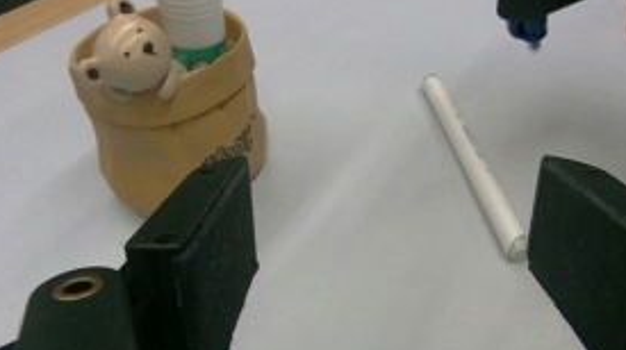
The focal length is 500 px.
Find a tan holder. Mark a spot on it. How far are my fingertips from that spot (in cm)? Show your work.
Where the fingertips would meet: pixel (403, 225), depth ≈ 11.2 cm
Tan holder: pixel (162, 137), depth ≈ 21.1 cm
Forward = object depth - fingertip depth = 21.1 - 11.2 = 9.9 cm
Right of the fingertips ≈ -9.4 cm
Down from the fingertips ≈ -3.6 cm
Distance = √(forward² + right² + down²) = √(9.9² + (-9.4)² + (-3.6)²) = 14.1 cm
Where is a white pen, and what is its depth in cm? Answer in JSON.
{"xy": [511, 237], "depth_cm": 23.2}
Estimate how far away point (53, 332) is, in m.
0.06
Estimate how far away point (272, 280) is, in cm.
22.8
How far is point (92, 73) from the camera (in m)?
0.18
